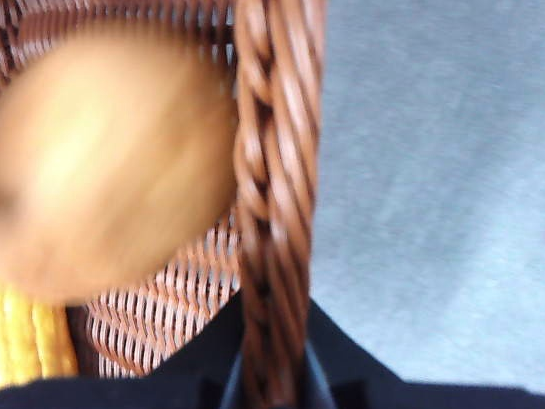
I need the orange-brown potato at the yellow corn cob. Do I move it left or right in the picture?
left
If you use the orange-brown potato as a reference, is the basket at pixel <255, 16> on the left or the right in the photo?
right
Is a finger opening of 3 cm too small for the orange-brown potato? Write 1 for yes and 0 for no.
1
To place the yellow corn cob at the basket at pixel <255, 16>, would a person move it down or up in the picture?
up
From the camera's viewpoint, does the basket at pixel <255, 16> sit closer or farther than the yellow corn cob?
closer
